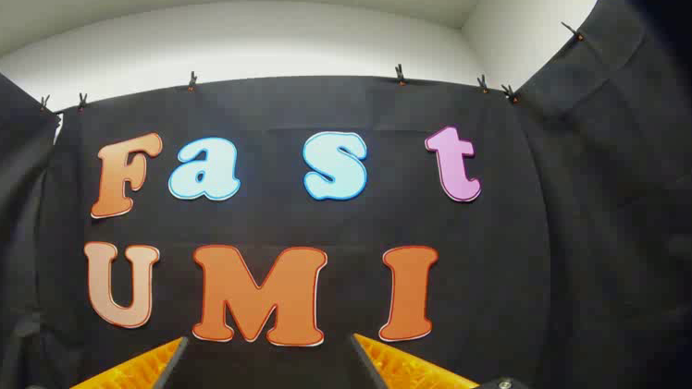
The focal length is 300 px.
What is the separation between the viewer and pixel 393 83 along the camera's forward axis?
1.161 metres

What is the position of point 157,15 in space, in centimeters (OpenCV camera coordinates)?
(-149.1, -191.1, 185.2)

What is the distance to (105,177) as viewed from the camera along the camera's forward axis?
844mm

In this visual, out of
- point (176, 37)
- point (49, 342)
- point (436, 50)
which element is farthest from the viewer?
point (436, 50)

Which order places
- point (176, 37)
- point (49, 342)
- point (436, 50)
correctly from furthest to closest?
1. point (436, 50)
2. point (176, 37)
3. point (49, 342)

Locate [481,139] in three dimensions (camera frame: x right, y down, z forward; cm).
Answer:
(55.0, -25.4, 111.1)

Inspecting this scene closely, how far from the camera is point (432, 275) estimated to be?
0.875 meters

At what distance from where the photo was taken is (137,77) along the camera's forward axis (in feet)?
5.328

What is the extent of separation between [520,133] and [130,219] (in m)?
1.590

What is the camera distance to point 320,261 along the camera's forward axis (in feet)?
2.664

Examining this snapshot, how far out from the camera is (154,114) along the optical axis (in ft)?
3.178

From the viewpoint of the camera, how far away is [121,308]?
69.2 centimetres

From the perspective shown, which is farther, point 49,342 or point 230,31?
point 230,31

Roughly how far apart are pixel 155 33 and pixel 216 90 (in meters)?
1.628

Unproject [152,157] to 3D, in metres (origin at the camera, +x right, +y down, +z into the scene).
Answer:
(-0.662, -0.163, 0.895)

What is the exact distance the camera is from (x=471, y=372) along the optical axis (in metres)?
0.786

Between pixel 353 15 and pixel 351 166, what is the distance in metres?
2.329

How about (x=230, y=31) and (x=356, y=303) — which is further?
(x=230, y=31)

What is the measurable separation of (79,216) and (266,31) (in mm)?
2060

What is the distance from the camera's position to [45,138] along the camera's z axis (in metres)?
0.844

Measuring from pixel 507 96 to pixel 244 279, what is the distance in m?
1.465

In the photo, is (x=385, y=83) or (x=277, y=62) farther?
(x=277, y=62)

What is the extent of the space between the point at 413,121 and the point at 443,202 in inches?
14.02
